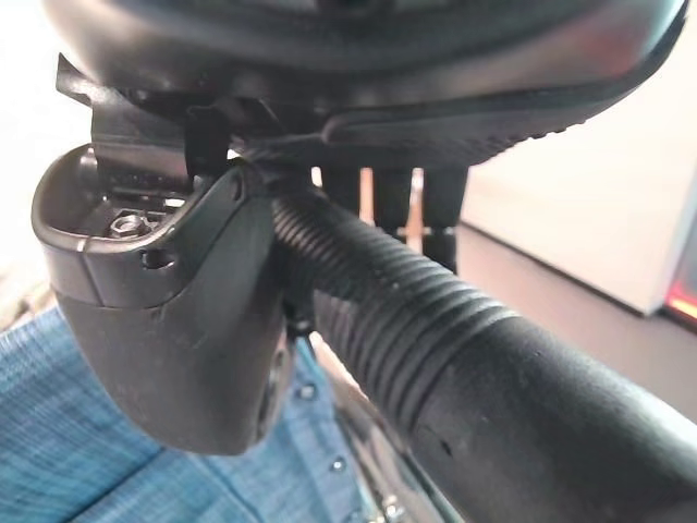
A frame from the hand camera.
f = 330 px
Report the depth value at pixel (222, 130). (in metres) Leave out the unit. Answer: 0.063
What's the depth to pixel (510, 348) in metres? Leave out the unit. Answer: 0.062
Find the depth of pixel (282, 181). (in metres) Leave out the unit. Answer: 0.110
